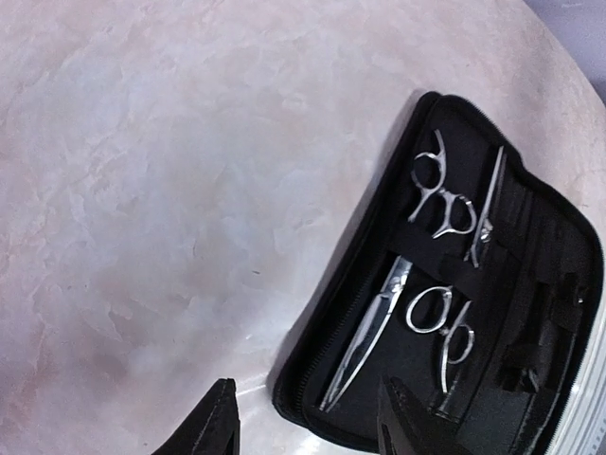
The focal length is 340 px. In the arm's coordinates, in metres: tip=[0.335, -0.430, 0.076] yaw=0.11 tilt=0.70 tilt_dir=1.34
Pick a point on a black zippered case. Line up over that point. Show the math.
Black zippered case: pixel (533, 291)
Where the gripper would land: (272, 359)
Error right in the picture ≈ 0.185 m
Error up in the picture ≈ 0.023 m
Picture right, in the arm's axes = (cos(yaw), sin(yaw)) = (cos(0.11), sin(0.11)) = (0.994, 0.110)
Picture up, in the arm's axes = (-sin(yaw), cos(yaw)) = (-0.110, 0.994)
Move = error right × picture right + error up × picture up = 0.185 × (0.994, 0.110) + 0.023 × (-0.110, 0.994) = (0.181, 0.043) m
Goal = tip + move = (0.335, -0.430) + (0.181, 0.043) = (0.516, -0.387) m
Length of the move = √(0.181² + 0.043²) = 0.186 m
Lined up already (within 0.02 m)? 0.186 ≥ 0.02, so no
